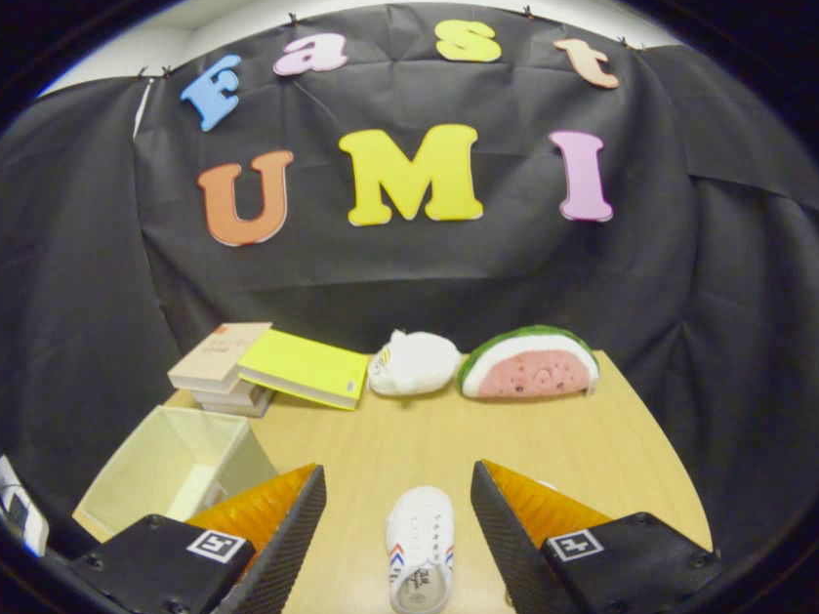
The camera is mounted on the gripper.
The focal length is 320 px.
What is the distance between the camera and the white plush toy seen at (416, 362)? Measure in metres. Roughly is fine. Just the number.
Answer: 0.61
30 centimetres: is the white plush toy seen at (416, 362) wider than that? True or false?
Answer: false
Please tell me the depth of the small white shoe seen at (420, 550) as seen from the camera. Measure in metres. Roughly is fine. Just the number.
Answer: 0.27
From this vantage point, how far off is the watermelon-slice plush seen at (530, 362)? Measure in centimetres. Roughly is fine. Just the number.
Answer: 57
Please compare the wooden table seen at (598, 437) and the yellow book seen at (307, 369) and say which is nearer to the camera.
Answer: wooden table
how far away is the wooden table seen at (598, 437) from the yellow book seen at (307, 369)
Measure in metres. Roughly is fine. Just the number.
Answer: 0.59
